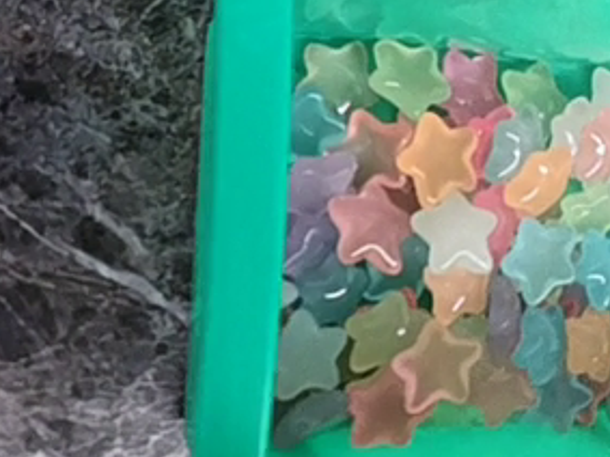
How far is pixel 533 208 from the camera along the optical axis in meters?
0.183

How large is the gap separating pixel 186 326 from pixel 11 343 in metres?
0.043

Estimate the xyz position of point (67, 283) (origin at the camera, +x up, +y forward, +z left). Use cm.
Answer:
(-1.3, 16.8, 5.6)

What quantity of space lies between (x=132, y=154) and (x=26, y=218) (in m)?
0.029

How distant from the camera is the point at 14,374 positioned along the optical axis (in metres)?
0.167

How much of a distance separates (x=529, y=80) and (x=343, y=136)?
0.175 ft

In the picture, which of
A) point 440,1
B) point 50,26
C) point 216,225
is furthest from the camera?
point 50,26

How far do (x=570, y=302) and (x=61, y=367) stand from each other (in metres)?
0.130

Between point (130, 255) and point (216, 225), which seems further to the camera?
point (130, 255)

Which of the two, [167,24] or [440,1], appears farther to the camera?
[167,24]

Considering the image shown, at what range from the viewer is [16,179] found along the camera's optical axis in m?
0.162

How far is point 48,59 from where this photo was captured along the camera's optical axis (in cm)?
16.1

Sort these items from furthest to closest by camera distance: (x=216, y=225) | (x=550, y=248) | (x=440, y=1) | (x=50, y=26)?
(x=550, y=248)
(x=50, y=26)
(x=440, y=1)
(x=216, y=225)

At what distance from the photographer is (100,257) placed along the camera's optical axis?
0.170 metres

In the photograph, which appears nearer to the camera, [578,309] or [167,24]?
[167,24]

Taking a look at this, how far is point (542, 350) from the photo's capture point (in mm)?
186

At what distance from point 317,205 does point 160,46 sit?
0.052 meters

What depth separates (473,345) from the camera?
0.577 ft

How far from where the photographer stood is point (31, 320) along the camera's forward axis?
16.7 cm

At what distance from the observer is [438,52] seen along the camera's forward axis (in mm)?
178

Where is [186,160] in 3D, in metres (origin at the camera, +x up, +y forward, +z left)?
(0.016, 0.173, 0.028)

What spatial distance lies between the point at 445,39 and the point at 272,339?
0.319ft

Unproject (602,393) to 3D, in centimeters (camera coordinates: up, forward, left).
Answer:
(-4.6, 19.5, -8.5)
